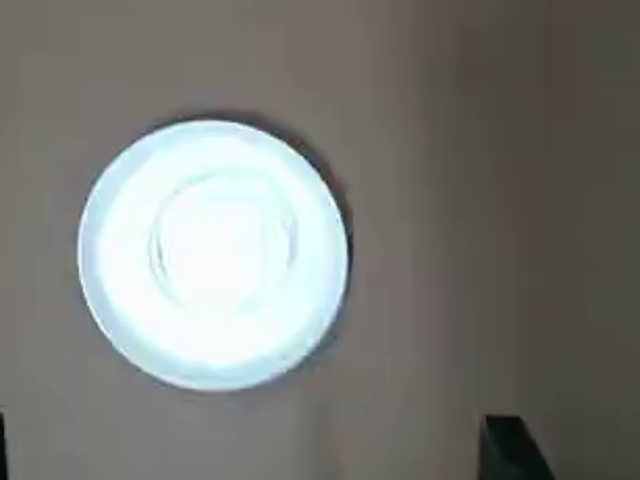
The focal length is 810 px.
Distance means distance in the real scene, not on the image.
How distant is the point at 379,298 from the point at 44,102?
0.273 m

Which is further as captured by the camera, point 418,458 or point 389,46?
point 418,458

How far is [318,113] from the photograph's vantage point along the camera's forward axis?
55.6cm

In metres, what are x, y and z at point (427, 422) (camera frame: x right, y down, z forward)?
(0.075, 0.128, 0.587)

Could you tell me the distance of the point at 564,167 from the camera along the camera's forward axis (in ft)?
1.832

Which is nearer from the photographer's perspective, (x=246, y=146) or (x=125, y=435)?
(x=246, y=146)

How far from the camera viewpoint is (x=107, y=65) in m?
0.553

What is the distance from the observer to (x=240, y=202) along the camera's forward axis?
56.0cm

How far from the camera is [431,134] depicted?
21.92 inches

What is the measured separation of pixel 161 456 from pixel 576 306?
31.4 centimetres

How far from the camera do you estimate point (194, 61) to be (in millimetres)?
551

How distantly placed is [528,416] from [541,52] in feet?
0.834

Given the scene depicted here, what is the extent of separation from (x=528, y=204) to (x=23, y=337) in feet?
1.219

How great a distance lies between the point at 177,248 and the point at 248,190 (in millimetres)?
65

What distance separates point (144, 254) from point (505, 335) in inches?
10.22

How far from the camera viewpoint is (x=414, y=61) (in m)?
0.549

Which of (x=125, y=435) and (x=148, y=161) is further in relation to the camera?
(x=125, y=435)

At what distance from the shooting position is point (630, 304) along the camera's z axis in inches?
22.52

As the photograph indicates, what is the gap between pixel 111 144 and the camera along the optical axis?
22.10 inches

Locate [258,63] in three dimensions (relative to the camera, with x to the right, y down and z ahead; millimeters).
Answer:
(-43, -123, 551)

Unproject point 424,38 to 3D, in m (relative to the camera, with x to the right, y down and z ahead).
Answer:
(0.072, -0.139, 0.546)
